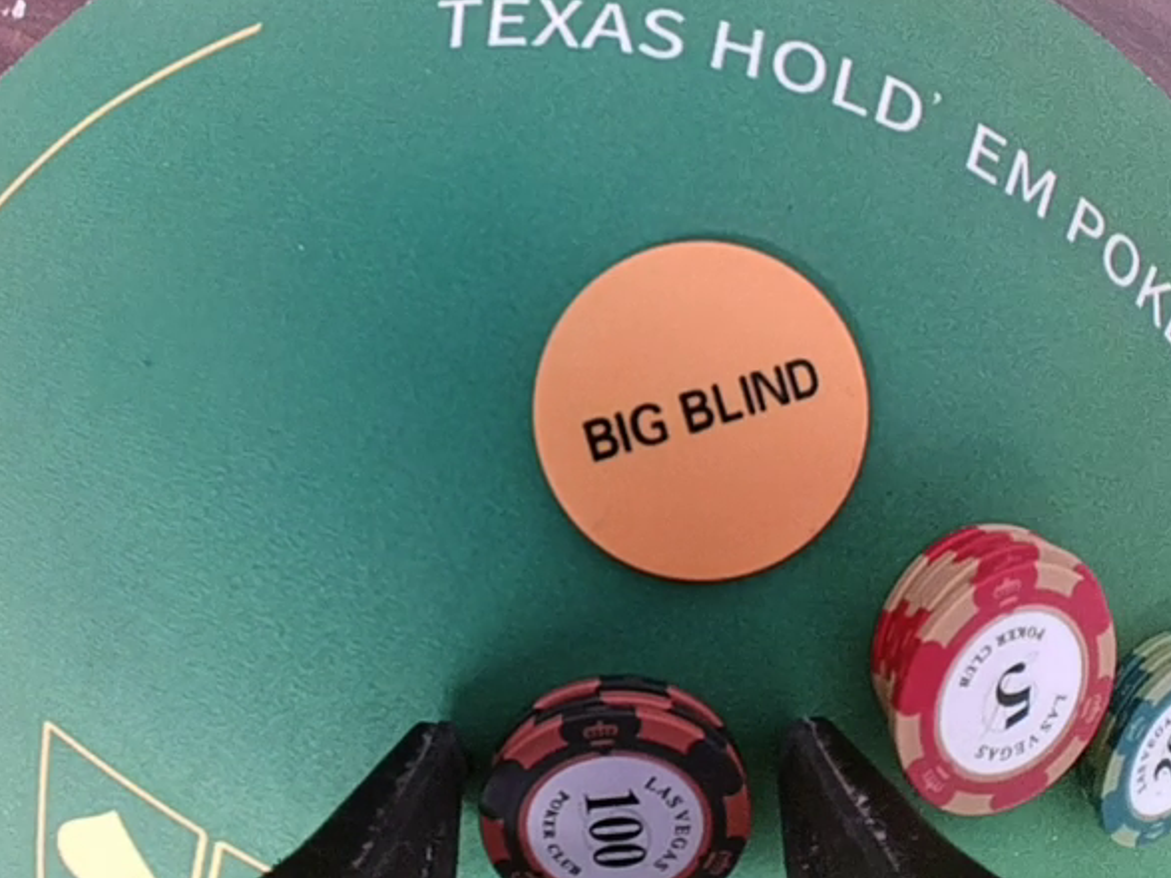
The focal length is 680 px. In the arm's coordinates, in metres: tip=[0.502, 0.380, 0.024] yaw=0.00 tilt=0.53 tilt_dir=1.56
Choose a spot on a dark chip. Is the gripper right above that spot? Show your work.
Dark chip: pixel (614, 785)
Where the gripper would land: (620, 759)
Offset right in the image ≈ -0.001 m
Offset up in the image ≈ 0.000 m
Image right, in the arm's axes = (cos(yaw), sin(yaw)) = (cos(0.00), sin(0.00)) = (1.000, 0.000)
Image up, in the arm's axes = (-sin(yaw), cos(yaw)) = (0.000, 1.000)
Move = offset right · image right + offset up · image up = -0.001 · (1.000, 0.000) + 0.000 · (0.000, 1.000) = (-0.001, 0.000) m
Target = tip + move = (0.502, 0.380) + (-0.001, 0.000) = (0.501, 0.380) m
Length of the move = √((-0.001)² + 0.000²) = 0.001 m
Lined up (within 0.02 m)? 0.001 < 0.02, so yes
